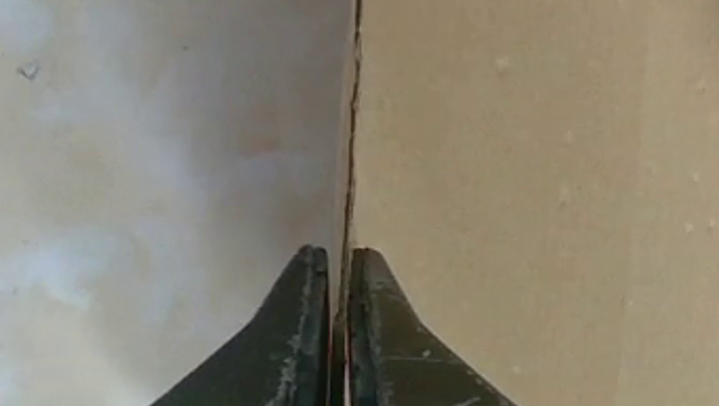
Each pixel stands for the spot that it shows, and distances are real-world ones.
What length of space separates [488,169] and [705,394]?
96mm

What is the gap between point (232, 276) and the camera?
8.31 inches

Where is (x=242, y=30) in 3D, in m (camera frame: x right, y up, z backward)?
(-0.026, 0.038, -0.197)

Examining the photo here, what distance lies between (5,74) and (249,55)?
0.168 ft

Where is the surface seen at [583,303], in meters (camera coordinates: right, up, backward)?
(0.056, -0.025, -0.232)

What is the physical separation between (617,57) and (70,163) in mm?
132

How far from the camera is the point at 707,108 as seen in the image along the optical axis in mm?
236

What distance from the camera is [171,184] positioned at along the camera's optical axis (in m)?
0.201

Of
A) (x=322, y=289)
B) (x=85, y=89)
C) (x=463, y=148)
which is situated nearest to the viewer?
(x=322, y=289)

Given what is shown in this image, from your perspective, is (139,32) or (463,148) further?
(463,148)

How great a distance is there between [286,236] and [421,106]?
0.044 m

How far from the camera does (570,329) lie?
0.762 ft

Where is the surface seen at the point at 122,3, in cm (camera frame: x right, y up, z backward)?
(-5.0, 4.2, -18.7)

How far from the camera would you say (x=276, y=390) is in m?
0.089

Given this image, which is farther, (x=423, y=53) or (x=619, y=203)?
(x=619, y=203)

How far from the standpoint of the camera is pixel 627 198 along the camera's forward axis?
0.232m

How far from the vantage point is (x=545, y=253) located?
0.225m

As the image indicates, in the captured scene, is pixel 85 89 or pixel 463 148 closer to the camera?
pixel 85 89

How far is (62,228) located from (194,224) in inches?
1.13

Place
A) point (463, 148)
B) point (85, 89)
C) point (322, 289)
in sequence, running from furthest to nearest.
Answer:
point (463, 148), point (85, 89), point (322, 289)

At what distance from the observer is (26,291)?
0.646 ft

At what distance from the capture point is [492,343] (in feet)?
0.732

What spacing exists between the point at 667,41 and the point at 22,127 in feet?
0.508
